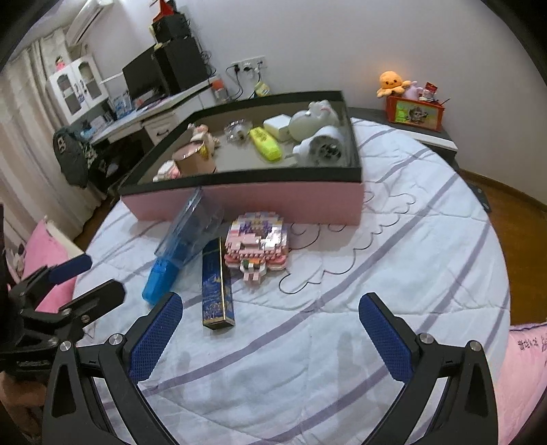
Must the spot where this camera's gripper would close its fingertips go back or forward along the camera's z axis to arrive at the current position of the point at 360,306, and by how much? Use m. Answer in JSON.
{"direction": "back", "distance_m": 0.024}

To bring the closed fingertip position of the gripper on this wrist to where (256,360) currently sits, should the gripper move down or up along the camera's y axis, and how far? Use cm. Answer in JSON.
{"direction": "down", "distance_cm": 4.8}

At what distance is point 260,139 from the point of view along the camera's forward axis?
0.275 meters

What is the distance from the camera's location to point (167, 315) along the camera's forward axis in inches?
3.54

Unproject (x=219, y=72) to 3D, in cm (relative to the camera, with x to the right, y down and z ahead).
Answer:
(-35.1, -114.5, 113.0)

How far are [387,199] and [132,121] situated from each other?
58.97 inches

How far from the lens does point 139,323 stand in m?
0.074

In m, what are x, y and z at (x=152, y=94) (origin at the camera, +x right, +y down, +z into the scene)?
(-0.995, -1.197, 1.295)

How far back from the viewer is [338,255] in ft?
0.529

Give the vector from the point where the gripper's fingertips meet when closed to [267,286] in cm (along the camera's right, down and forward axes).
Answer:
(-0.3, 0.3, 3.1)

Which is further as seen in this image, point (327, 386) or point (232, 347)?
point (232, 347)

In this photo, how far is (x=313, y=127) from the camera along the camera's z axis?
0.247m

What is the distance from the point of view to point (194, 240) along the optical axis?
17.8cm

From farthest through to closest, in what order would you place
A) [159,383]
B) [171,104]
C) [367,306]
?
[171,104]
[159,383]
[367,306]

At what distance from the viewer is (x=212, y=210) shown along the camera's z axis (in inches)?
7.47

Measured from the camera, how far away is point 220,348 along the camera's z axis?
13.4 centimetres

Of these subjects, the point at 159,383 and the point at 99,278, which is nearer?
the point at 159,383

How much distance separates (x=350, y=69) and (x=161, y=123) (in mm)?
1158

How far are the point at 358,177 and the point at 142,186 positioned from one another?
0.714 feet

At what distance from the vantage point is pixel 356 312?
5.10 inches

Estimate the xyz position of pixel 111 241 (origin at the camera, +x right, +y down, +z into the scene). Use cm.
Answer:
(-22.6, 1.0, 24.0)

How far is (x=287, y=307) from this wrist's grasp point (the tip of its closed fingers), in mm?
26

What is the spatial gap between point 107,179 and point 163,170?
1.739 m

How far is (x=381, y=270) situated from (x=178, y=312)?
0.142 metres

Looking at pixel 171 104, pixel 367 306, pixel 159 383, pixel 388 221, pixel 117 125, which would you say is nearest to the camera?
pixel 367 306

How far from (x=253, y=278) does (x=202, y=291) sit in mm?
41

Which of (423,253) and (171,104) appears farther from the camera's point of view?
(171,104)
